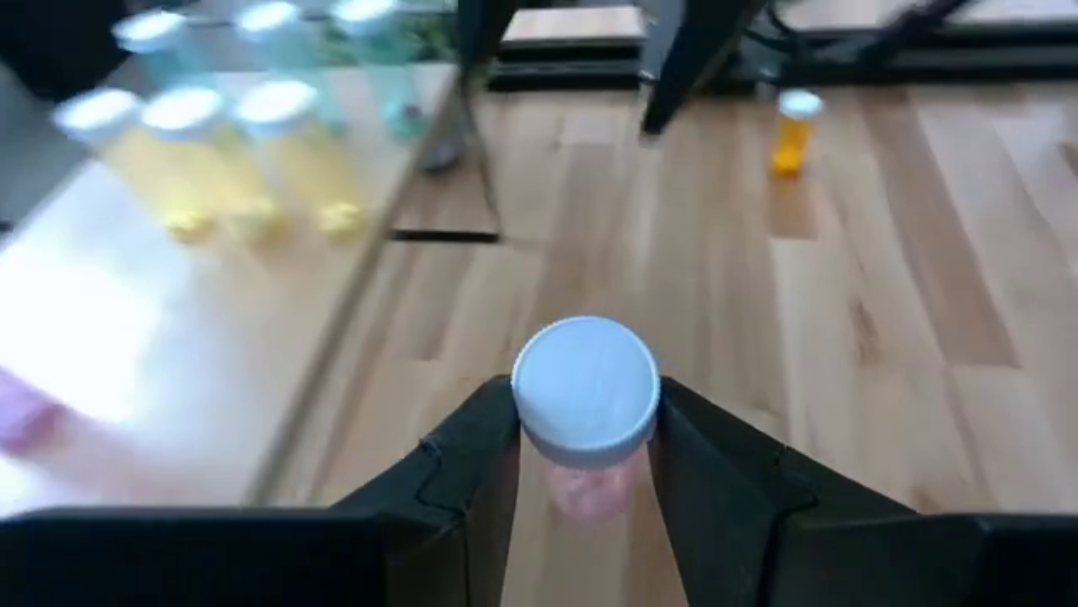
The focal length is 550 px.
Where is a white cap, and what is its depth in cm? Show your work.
Position in the image: (587, 405)
Opposite edges: (566, 320), (609, 463)
Apparent size = sqrt((609 - 566)^2 + (463 - 320)^2) = 149 px
True size ≈ 2.7 cm
Depth = focal length * true size / apparent size = 550 * 2.7 / 149 = 10.0 cm
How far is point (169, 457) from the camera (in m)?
0.180
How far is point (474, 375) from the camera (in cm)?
36.2
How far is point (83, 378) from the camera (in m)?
0.208
